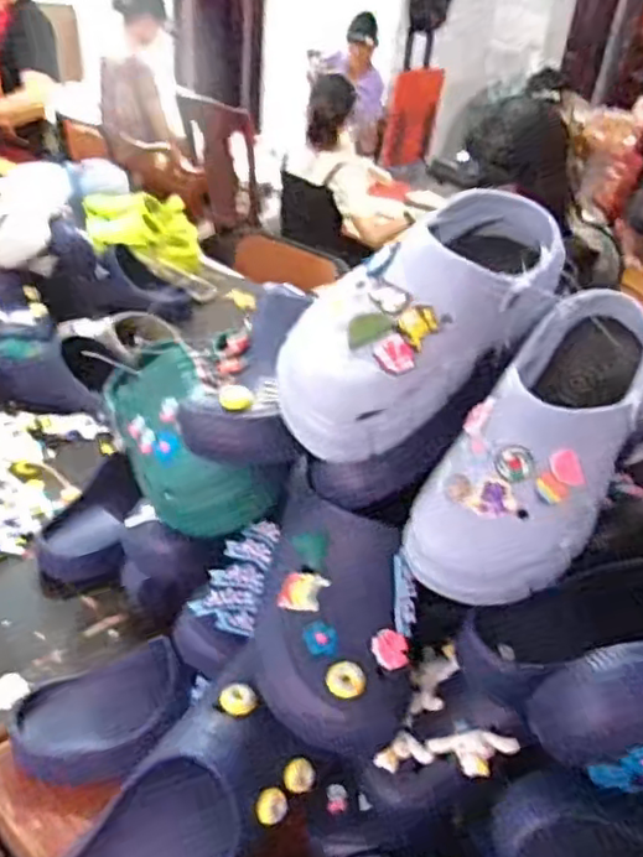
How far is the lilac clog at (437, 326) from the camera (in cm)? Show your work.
Opposite edges: (291, 435), (541, 207)
True size ≈ 24.9 cm
Size in the image = √((541 - 291)² + (435 - 207)²) = 338 px
Focal length ≈ 750 px
Depth = focal length · true size / size in the image = 750 · 24.9 / 338 = 55.3 cm
